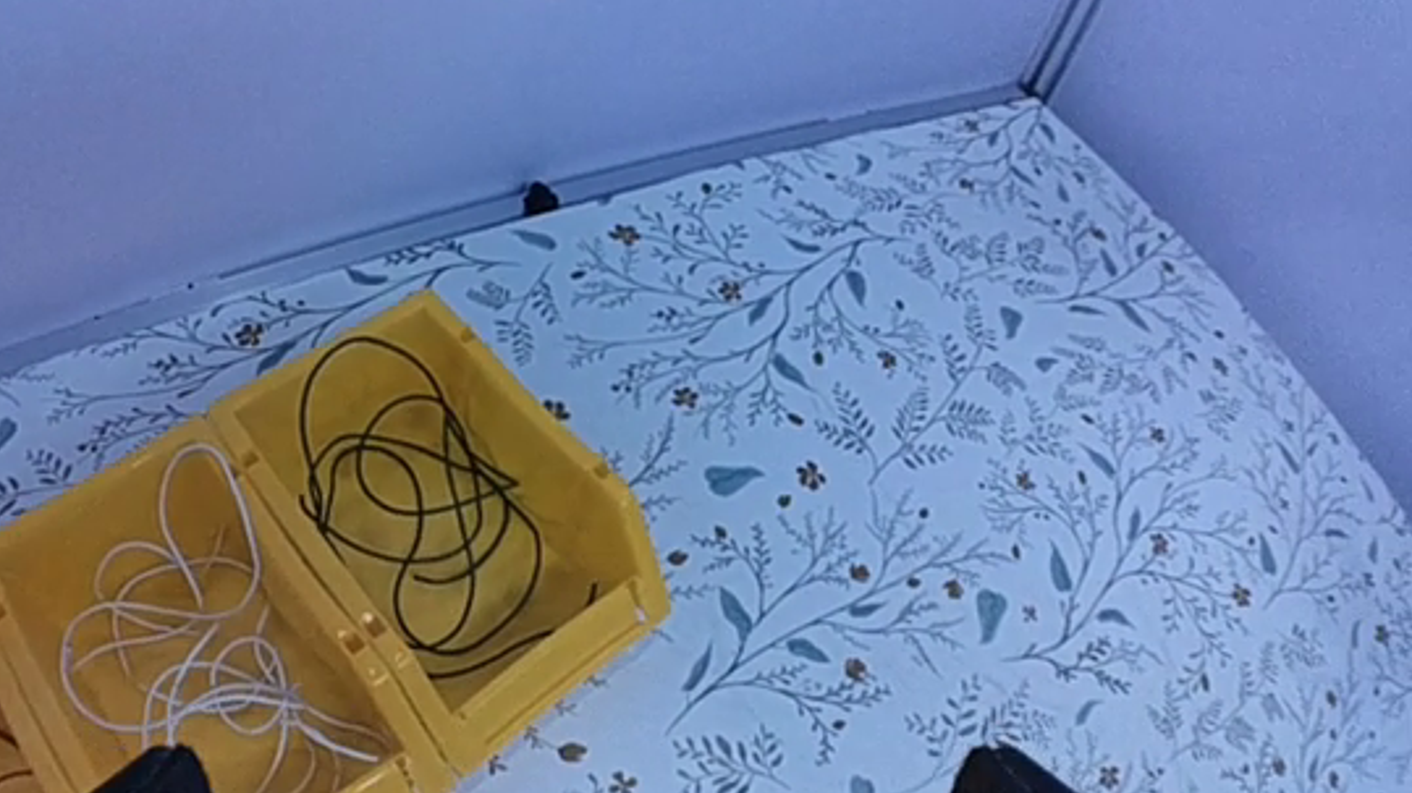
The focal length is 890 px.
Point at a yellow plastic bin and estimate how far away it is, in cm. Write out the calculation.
Location: (601, 598)
Edge pixels: (338, 344), (578, 681)
Size in pixels = √((578 − 338)² + (681 − 344)²) = 414 px
Real size ≈ 17.8 cm
Distance from the camera = focal length × real size / size in pixels = 890 × 17.8 / 414 = 38.3 cm
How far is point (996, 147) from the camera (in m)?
0.696
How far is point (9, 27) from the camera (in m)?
0.328
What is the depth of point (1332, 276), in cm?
57.9
